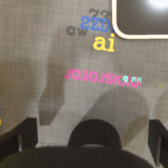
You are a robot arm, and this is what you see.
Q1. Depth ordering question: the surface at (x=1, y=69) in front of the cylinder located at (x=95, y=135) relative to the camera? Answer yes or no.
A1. No.

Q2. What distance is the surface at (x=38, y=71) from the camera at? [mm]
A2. The depth is 155 millimetres.

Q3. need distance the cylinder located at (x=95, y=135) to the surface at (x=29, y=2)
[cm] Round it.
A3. 10 centimetres or so.

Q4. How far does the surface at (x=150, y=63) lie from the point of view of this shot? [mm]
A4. It's roughly 147 millimetres from the lens.

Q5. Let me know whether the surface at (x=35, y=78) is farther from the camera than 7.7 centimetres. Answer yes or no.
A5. Yes.

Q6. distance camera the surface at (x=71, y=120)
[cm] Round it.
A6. Around 16 centimetres.

